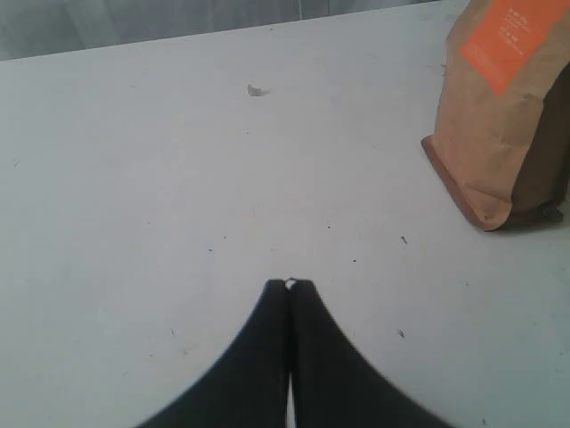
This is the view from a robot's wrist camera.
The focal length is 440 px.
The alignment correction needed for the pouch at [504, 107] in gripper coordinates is 13 centimeters right and 3 centimeters up.
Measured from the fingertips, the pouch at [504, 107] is 22 centimeters away.
